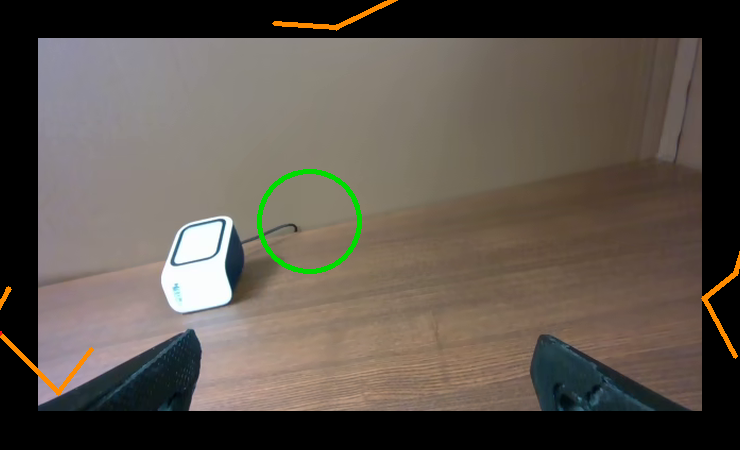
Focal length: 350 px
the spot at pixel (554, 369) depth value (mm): 84
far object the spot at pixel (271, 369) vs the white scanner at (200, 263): white scanner at (200, 263)
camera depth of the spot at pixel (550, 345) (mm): 87
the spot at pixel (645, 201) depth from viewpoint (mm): 494
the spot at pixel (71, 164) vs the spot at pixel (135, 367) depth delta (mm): 488
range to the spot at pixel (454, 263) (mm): 447
